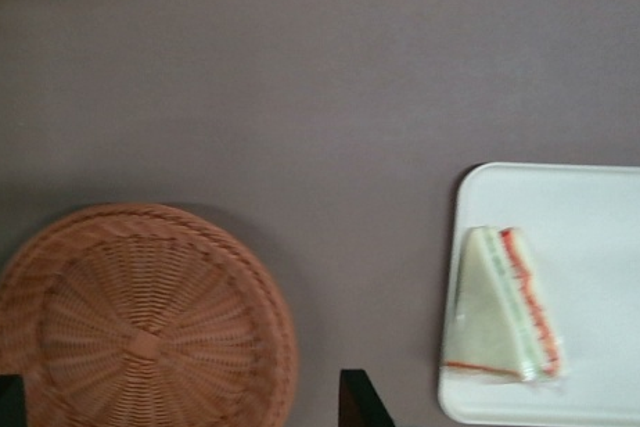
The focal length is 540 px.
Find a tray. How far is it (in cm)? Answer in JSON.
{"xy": [607, 230], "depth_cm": 51.9}
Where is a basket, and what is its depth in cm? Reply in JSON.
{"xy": [143, 327], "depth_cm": 53.3}
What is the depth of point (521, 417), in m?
0.546
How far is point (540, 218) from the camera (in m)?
0.519
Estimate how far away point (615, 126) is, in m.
0.507
